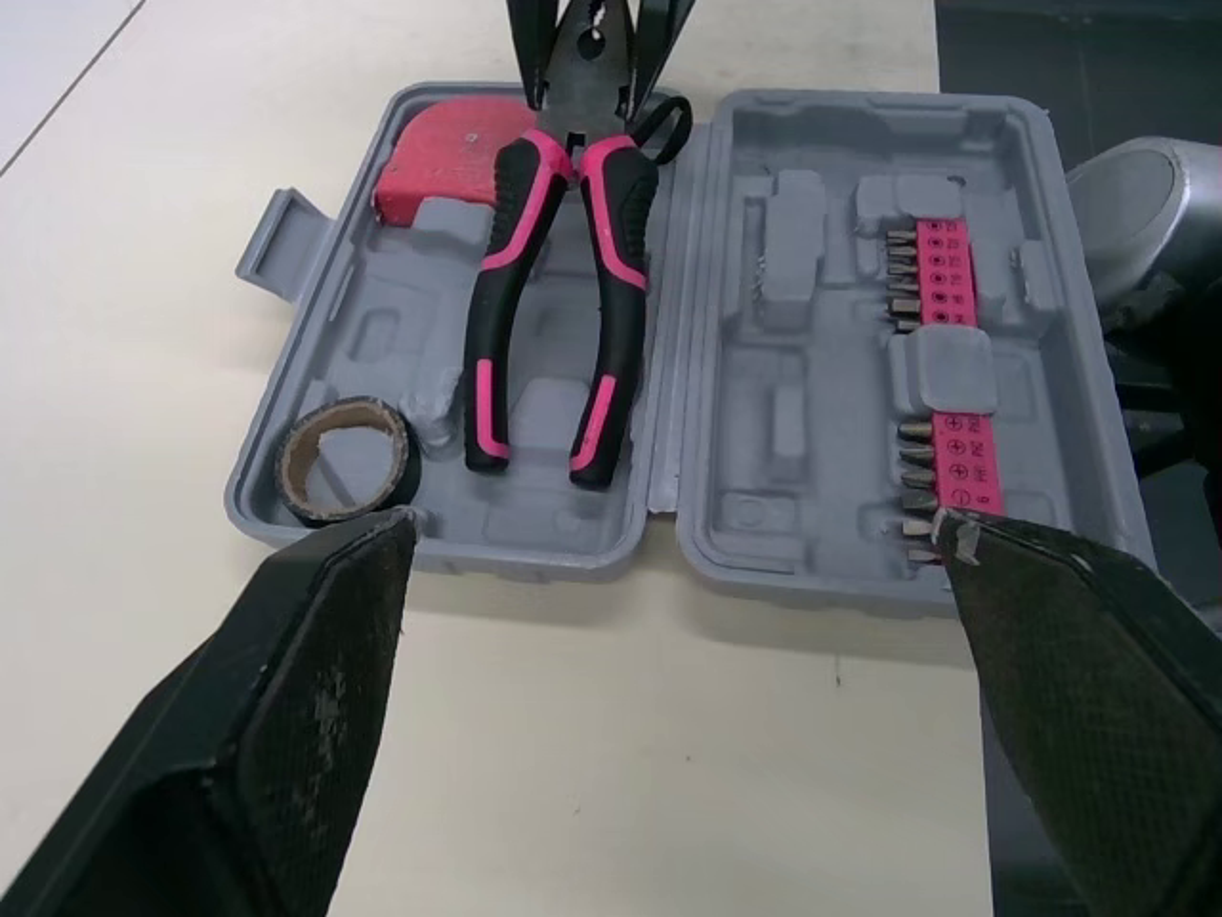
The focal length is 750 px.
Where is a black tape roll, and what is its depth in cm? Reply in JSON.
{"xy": [350, 411], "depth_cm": 22.9}
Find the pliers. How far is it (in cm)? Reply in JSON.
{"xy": [587, 81], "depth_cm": 22.0}
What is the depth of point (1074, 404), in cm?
21.3
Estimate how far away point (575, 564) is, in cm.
19.5
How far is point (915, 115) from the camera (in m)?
0.27
